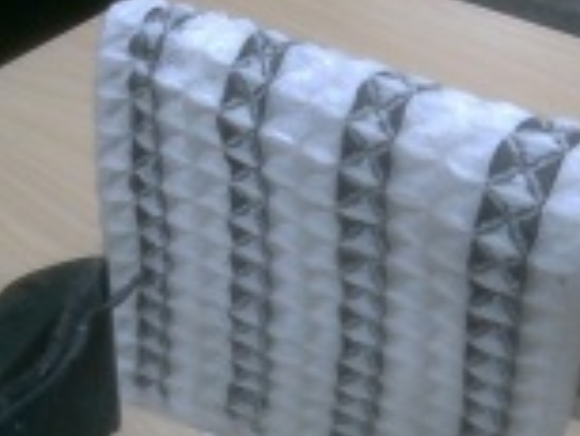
distance the surface at (130, 365) to the surface at (183, 350) (inches) = 0.9
the surface at (130, 365) depth (from camera) (inches) = 10.3
nearer of the surface at (32, 354) and the surface at (517, 350) = surface at (32, 354)
the surface at (111, 214) farther than the surface at (528, 426) by (inches) = 1.9
depth reading for the surface at (183, 350) (inches) = 9.9
direct distance the surface at (32, 354)–the surface at (111, 214) (inches) = 6.6
